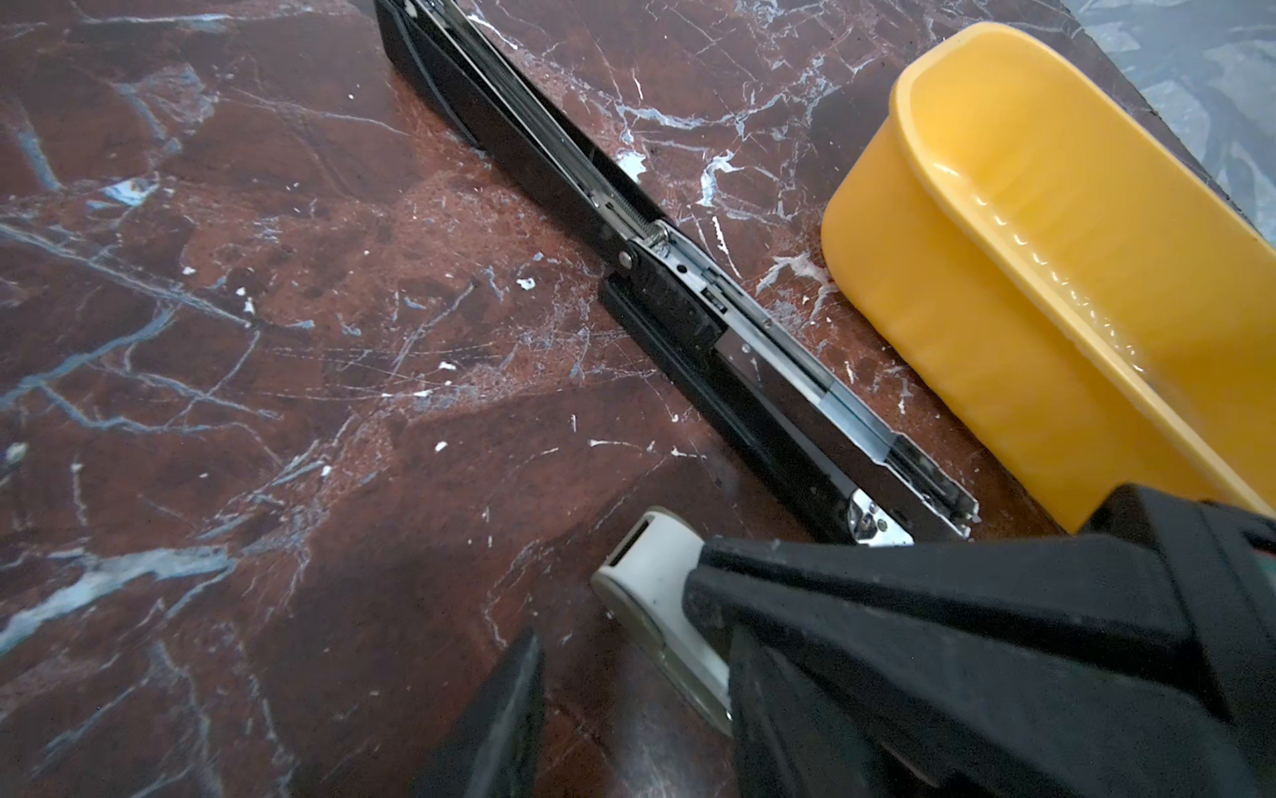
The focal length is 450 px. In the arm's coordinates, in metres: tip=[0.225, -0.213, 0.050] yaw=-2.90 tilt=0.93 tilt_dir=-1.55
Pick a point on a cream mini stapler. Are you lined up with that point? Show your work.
Cream mini stapler: at (648, 574)
Going straight down, the gripper lands at: (591, 645)
Error right in the image ≈ 0.009 m
Error up in the image ≈ 0.016 m
Image right, in the arm's axes = (cos(yaw), sin(yaw)) = (cos(-2.90), sin(-2.90)) = (-0.971, -0.239)
Image up, in the arm's axes = (-sin(yaw), cos(yaw)) = (0.239, -0.971)
Move = error right × image right + error up × image up = 0.009 × (-0.971, -0.239) + 0.016 × (0.239, -0.971) = (-0.005, -0.018) m
Target = tip + move = (0.225, -0.213) + (-0.005, -0.018) = (0.220, -0.231) m
Length of the move = √((-0.005)² + (-0.018)²) = 0.019 m
Lined up (within 0.02 m)? 0.019 < 0.02, so yes
